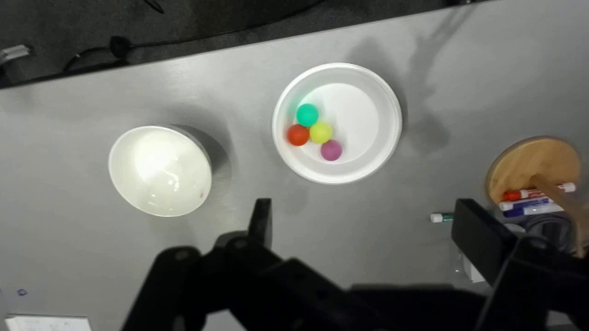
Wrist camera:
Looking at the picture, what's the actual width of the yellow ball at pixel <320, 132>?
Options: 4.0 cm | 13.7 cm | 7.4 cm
4.0 cm
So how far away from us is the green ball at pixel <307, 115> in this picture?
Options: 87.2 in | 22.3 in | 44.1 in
22.3 in
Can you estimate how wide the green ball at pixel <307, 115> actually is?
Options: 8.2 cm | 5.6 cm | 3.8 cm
3.8 cm
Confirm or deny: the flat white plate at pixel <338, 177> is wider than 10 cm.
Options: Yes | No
Yes
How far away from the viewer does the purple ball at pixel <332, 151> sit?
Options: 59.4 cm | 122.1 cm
59.4 cm
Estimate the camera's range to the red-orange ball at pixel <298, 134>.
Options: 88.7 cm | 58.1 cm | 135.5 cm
58.1 cm
